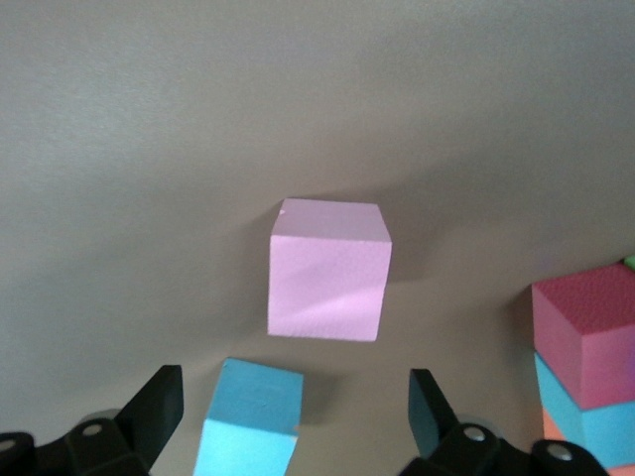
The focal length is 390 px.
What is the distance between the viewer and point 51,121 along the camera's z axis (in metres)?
0.23

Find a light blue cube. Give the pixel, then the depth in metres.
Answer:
(250, 416), 0.255 metres

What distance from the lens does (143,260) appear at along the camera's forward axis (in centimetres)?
26.3

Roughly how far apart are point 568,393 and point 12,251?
38.8cm

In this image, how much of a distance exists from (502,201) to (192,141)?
195 millimetres

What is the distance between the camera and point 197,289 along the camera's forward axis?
272mm

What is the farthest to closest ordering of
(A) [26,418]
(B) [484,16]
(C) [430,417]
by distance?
(A) [26,418]
(B) [484,16]
(C) [430,417]

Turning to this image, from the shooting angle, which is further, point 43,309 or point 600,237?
point 43,309

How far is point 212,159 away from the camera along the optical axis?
23.4 cm

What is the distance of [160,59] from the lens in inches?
8.32

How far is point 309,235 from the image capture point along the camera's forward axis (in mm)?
190

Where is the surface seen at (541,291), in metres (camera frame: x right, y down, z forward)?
(0.150, 0.033, 0.259)

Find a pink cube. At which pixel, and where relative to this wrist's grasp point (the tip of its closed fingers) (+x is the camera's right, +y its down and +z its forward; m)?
[328, 271], offset (0.015, -0.048, 0.031)

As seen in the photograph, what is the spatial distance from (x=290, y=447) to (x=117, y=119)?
23.3 cm

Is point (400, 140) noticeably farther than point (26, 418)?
No

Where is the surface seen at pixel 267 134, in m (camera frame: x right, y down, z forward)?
(-0.031, -0.064, 0.227)

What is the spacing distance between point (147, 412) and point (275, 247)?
9.3 cm

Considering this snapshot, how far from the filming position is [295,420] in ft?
0.86

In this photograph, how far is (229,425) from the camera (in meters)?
0.25
